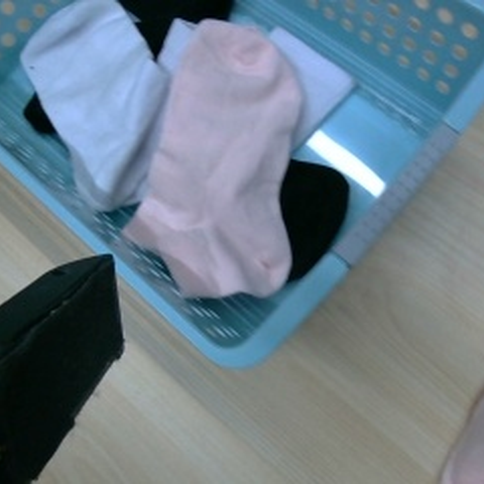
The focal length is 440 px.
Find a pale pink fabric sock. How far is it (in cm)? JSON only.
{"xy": [206, 220], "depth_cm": 24.4}
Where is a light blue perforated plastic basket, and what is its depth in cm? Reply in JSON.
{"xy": [426, 51], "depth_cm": 25.5}
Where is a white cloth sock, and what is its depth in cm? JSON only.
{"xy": [99, 81], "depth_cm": 28.4}
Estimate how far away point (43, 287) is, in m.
0.07
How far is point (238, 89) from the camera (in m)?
0.27
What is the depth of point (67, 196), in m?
0.23
